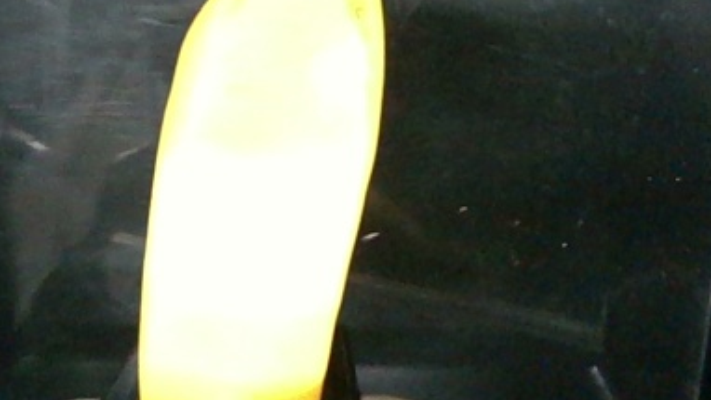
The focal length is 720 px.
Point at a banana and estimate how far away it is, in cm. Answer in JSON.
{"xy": [268, 142], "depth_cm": 11.4}
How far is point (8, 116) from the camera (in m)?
0.246
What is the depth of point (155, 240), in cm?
12.0
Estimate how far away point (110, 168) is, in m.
0.249
